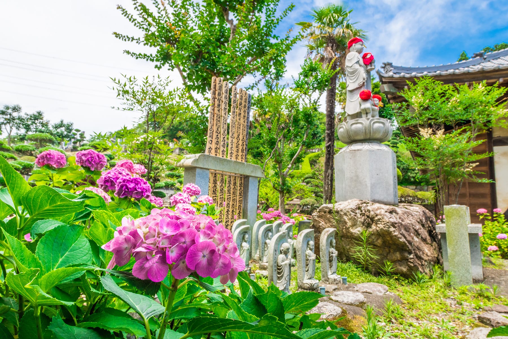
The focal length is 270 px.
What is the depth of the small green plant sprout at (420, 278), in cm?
379.9
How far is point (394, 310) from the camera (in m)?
2.76
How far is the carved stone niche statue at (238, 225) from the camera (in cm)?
399.0
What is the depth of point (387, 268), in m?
3.99
